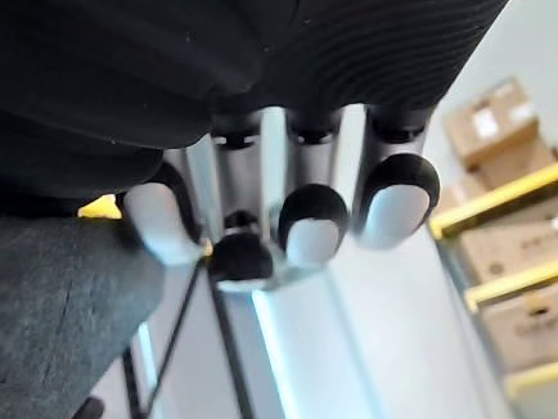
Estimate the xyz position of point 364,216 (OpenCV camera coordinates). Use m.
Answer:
(0.025, 0.002, 0.116)

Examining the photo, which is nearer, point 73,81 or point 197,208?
point 73,81

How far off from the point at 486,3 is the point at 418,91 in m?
0.020

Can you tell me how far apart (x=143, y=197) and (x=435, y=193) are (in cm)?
8.7

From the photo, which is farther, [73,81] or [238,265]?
[238,265]

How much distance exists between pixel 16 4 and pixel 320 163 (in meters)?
0.077

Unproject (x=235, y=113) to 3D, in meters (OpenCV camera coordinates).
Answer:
(-0.010, -0.021, 0.091)

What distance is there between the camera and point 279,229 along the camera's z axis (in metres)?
0.112

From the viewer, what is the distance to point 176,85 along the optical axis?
0.193 feet

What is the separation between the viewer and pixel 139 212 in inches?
3.81

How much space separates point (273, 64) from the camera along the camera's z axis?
2.96 inches

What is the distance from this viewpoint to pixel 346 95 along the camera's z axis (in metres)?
0.084

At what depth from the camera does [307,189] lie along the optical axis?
112 millimetres

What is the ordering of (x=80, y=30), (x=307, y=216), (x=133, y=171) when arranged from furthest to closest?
(x=307, y=216)
(x=133, y=171)
(x=80, y=30)

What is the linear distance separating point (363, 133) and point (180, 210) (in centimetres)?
5.1

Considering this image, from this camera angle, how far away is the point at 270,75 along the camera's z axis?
0.079m

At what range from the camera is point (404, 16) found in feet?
0.217

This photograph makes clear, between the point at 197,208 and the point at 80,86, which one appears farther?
the point at 197,208

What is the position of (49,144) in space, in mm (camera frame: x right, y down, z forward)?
(-37, -10, 62)

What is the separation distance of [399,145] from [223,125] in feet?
0.146

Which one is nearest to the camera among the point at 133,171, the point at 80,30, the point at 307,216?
the point at 80,30

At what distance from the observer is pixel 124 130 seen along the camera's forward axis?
0.190 ft
